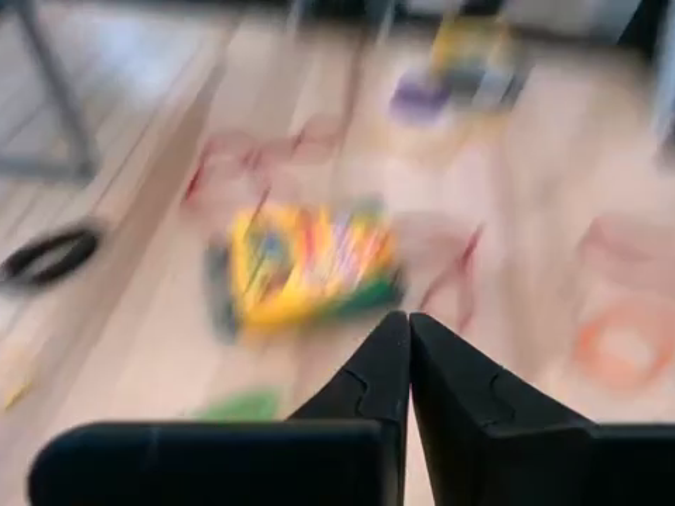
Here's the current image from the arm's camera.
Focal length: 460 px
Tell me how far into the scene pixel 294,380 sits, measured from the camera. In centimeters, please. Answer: 25.1 centimeters
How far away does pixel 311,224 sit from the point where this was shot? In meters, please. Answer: 0.290 meters
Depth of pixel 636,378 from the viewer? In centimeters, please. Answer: 25.9 centimeters
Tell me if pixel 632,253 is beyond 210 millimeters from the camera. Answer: yes
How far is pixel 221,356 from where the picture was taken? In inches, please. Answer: 10.2 inches
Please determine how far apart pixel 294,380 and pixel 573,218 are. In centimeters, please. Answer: 25.2 centimeters
